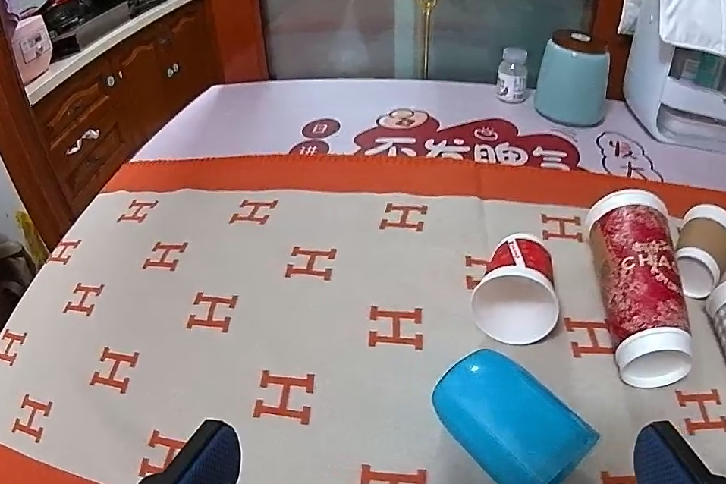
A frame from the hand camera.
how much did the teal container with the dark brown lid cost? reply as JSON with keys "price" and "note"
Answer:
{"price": null, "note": "can't tell the price from the photo"}
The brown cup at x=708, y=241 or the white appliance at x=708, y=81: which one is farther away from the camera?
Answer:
The white appliance.
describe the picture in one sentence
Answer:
Several cups, including a blue one and some red-patterned ones, lie on a beige cloth with orange H shapes covering a table, with a kitchen counter and wooden cabinets behind.
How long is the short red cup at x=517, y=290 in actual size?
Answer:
About 0.091 metres.
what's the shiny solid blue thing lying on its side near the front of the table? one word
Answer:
cup
